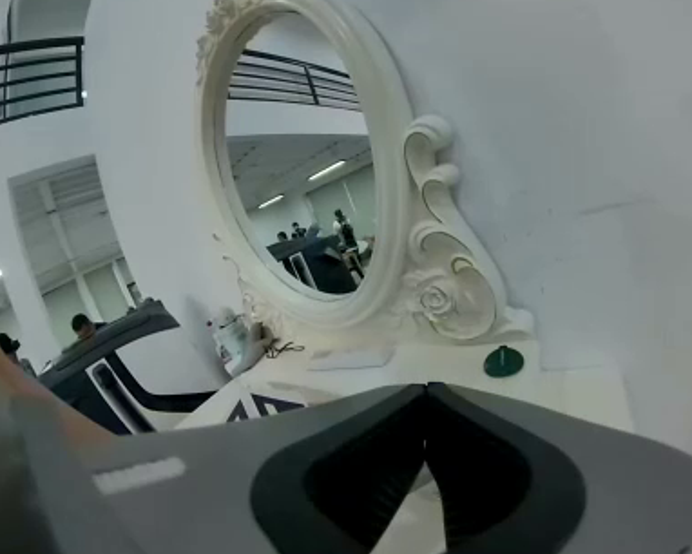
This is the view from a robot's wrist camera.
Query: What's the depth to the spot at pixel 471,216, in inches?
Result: 13.3 inches
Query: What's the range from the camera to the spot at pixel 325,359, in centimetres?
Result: 53.0 centimetres
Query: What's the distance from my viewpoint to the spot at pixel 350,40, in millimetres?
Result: 293 millimetres
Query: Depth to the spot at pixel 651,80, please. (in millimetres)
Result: 129 millimetres
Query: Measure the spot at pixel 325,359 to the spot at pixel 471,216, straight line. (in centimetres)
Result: 37.3 centimetres
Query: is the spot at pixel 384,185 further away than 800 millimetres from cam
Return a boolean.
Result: false
